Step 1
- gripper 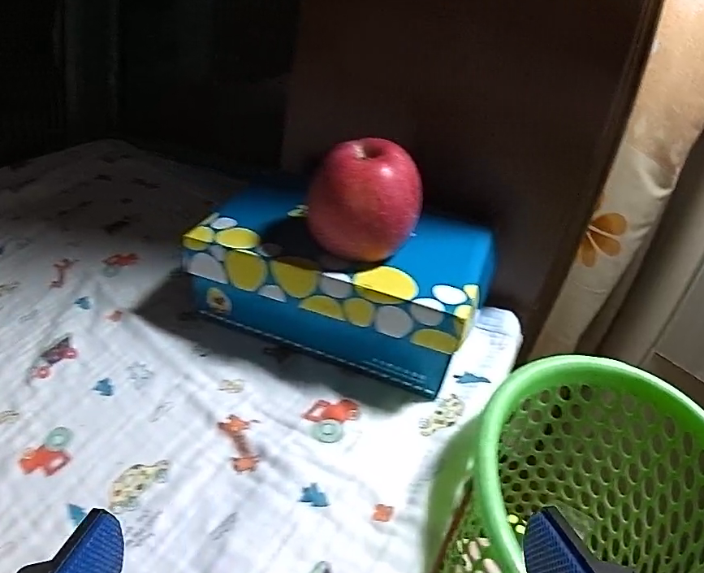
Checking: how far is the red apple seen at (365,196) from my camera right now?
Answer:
approximately 32.9 cm
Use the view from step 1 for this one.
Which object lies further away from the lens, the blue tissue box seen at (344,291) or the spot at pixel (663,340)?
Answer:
the spot at pixel (663,340)
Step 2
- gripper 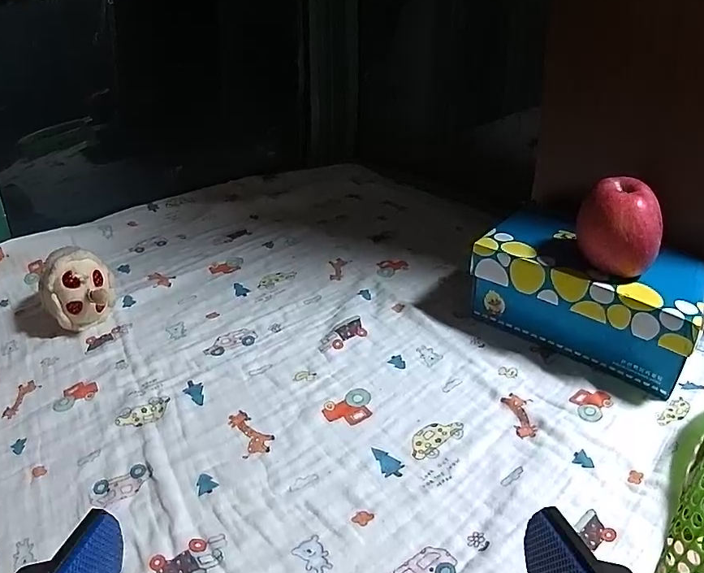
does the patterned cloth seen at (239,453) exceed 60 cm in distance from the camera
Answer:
no
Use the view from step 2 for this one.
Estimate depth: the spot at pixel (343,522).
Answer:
approximately 29.4 cm
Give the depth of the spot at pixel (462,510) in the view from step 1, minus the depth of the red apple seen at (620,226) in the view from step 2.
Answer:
-7.0 cm
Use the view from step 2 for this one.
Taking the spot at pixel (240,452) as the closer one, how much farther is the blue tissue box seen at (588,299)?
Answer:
approximately 5.3 cm
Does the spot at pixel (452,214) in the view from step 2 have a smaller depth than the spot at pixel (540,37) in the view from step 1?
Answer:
no
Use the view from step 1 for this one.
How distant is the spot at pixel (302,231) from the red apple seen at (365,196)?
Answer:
approximately 8.5 cm
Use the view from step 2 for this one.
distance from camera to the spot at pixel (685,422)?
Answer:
approximately 34.9 cm
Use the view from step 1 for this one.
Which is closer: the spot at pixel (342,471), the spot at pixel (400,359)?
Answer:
the spot at pixel (342,471)
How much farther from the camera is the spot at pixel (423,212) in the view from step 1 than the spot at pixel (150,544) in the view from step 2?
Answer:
17.9 cm
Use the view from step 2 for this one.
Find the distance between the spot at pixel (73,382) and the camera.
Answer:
approximately 41.2 cm
